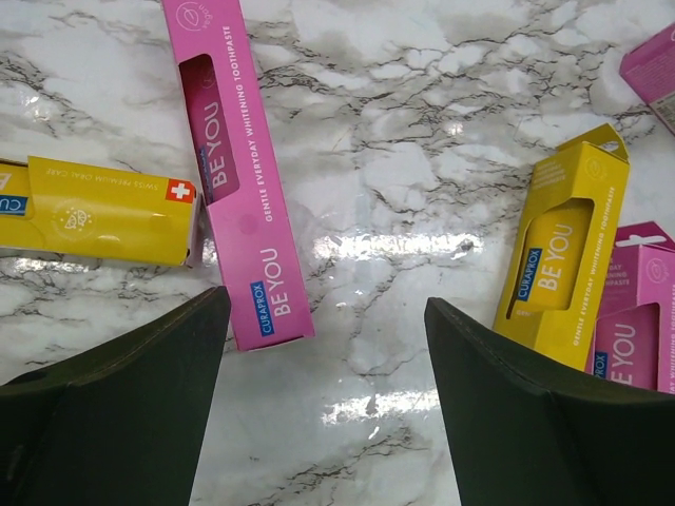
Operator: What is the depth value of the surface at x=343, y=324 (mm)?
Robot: The camera is 215 mm from the surface at x=343, y=324.
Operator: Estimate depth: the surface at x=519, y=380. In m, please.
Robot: The depth is 0.076 m.
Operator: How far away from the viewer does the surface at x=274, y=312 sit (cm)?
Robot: About 17.0 cm.
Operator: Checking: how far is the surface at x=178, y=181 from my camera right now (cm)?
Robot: About 16.8 cm from the camera.
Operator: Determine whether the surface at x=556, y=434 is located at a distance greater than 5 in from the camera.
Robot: no
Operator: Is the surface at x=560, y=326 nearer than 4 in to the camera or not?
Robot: no
